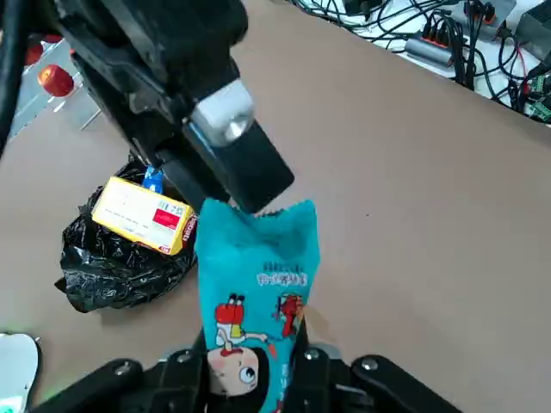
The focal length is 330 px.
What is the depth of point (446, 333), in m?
0.468
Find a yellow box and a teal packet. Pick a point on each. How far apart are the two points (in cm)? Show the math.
Yellow box: at (157, 221), depth ≈ 59.7 cm
Teal packet: at (259, 261), depth ≈ 11.4 cm
Offset in the image plane ≈ 20.7 cm
Depth offset = 59.7 − 11.4 = 48.3 cm
Total distance = √(offset in the image plane² + depth offset²) = √(20.7² + 48.3²) = 52.5 cm
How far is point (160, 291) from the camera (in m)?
0.612
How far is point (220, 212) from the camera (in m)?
0.125
